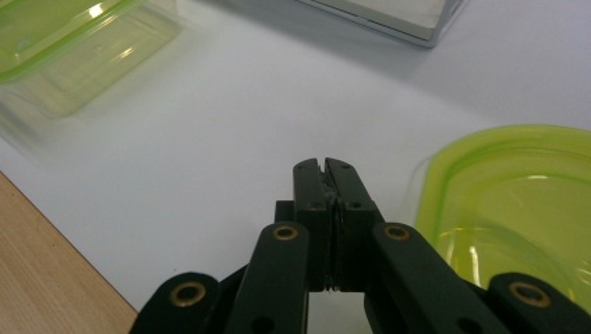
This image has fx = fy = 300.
What's farther from the viewpoint: the lid near x=516, y=202 or the surface at x=106, y=202?
surface at x=106, y=202
Estimate the distance that separates the surface at x=119, y=48 and the lid near x=516, y=202. (Unit: cm)
31
How far does the camera sit from the surface at x=271, y=176 in cm?
19
depth of the surface at x=411, y=284
(Unit: cm)
5
how much behind the surface at x=297, y=255 is the surface at x=119, y=48
(Unit: cm)
19
Compute the norm of the vector from the surface at x=297, y=255 to the surface at x=106, y=202. (Unit: cm)
17
